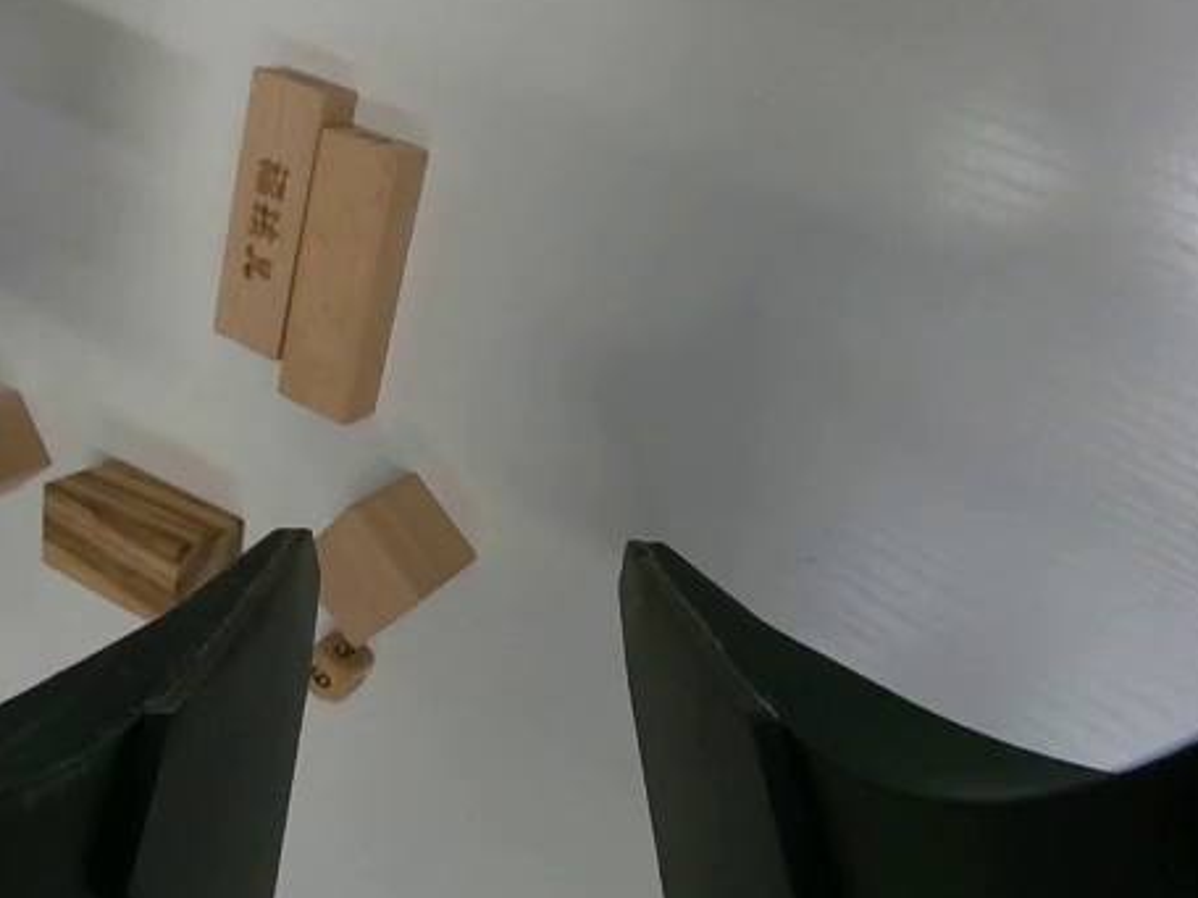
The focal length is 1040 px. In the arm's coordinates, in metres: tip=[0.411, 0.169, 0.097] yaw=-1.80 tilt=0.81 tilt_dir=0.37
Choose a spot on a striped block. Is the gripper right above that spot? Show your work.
Striped block: at (140, 534)
Where the gripper would land: (704, 416)
Error right in the picture ≈ -0.166 m
Error up in the picture ≈ -0.050 m
Picture right, in the arm's axes = (cos(yaw), sin(yaw)) = (cos(-1.80), sin(-1.80)) = (-0.227, -0.974)
Picture up, in the arm's axes = (-sin(yaw), cos(yaw)) = (0.974, -0.227)
Move = error right * picture right + error up * picture up = -0.166 * (-0.227, -0.974) + (-0.050) * (0.974, -0.227) = (-0.011, 0.173) m
Goal = tip + move = (0.411, 0.169) + (-0.011, 0.173) = (0.400, 0.342) m
Length of the move = sqrt((-0.011)^2 + 0.173^2) = 0.173 m
Lined up (within 0.02 m)? 0.173 >= 0.02, so no
